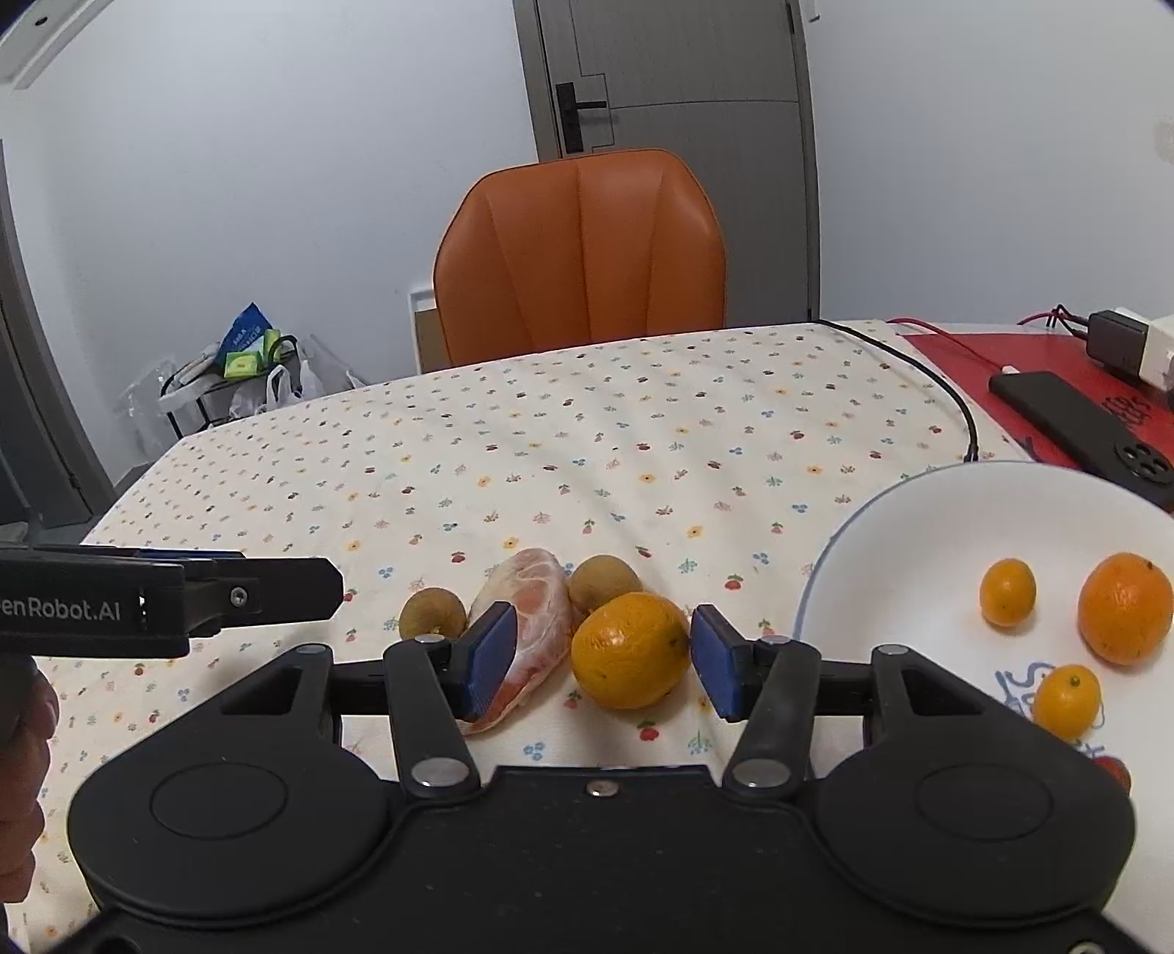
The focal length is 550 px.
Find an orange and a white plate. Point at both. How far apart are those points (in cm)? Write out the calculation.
Orange: pixel (629, 650), depth: about 15.7 cm
White plate: pixel (899, 574), depth: about 17.4 cm
Gap in the image plane: about 9.9 cm
Depth gap = 17.4 - 15.7 = 1.7 cm
Distance = sqrt(gap in the image plane^2 + depth gap^2) = sqrt(9.9^2 + 1.7^2) = 10.0 cm
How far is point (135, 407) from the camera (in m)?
1.737
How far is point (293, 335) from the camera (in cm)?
176.2
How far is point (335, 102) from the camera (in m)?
1.309
